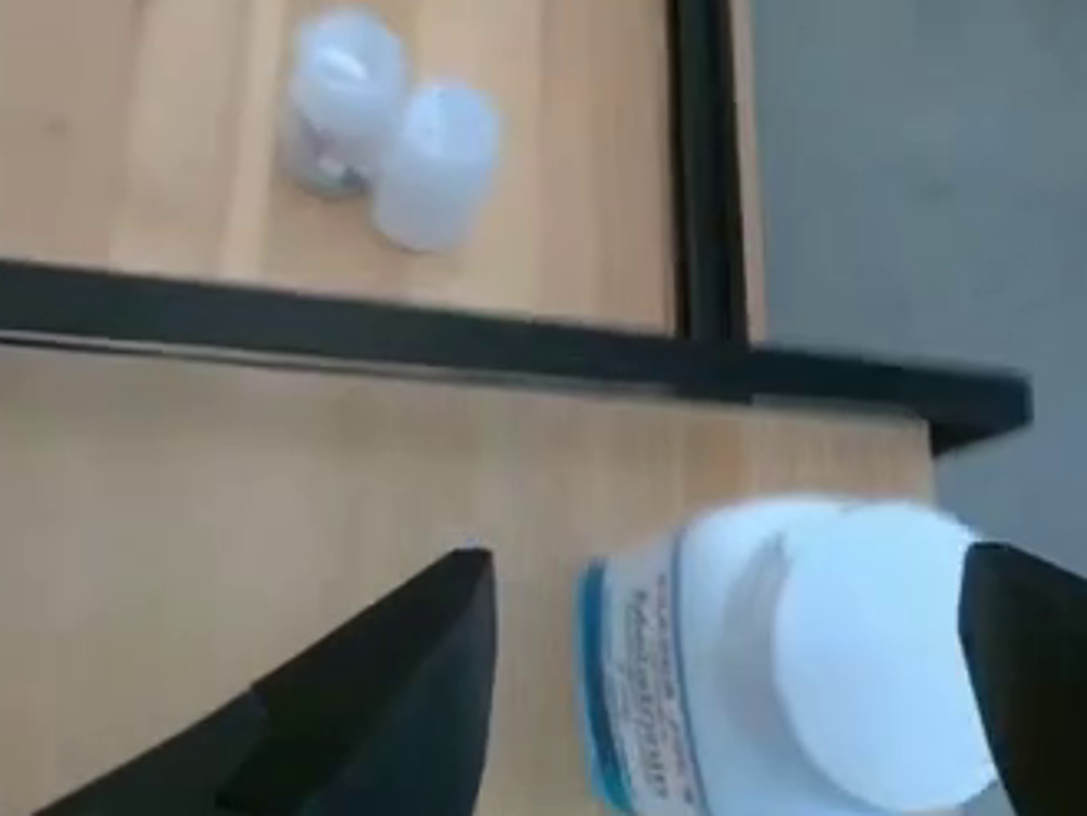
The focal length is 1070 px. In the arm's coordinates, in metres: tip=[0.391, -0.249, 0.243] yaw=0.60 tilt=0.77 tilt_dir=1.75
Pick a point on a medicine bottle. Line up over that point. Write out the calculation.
Medicine bottle: pixel (778, 705)
Spot straight below the gripper: (369, 729)
Gap right in the image ≈ 0.016 m
Gap up in the image ≈ -0.009 m, ignoring height (the point only appears above the landing spot because of the viewpoint)
Image right, in the arm's axes = (cos(yaw), sin(yaw)) = (cos(0.60), sin(0.60)) = (0.825, 0.565)
Image up, in the arm's axes = (-sin(yaw), cos(yaw)) = (-0.565, 0.825)
Move = gap right × image right + gap up × image up = 0.016 × (0.825, 0.565) + (-0.009) × (-0.565, 0.825) = (0.018, 0.002) m
Target = tip + move = (0.391, -0.249) + (0.018, 0.002) = (0.409, -0.247) m
Length of the move = √(0.018² + 0.002²) = 0.018 m
Already lined up (within 0.02 m)? 0.018 < 0.02, so yes
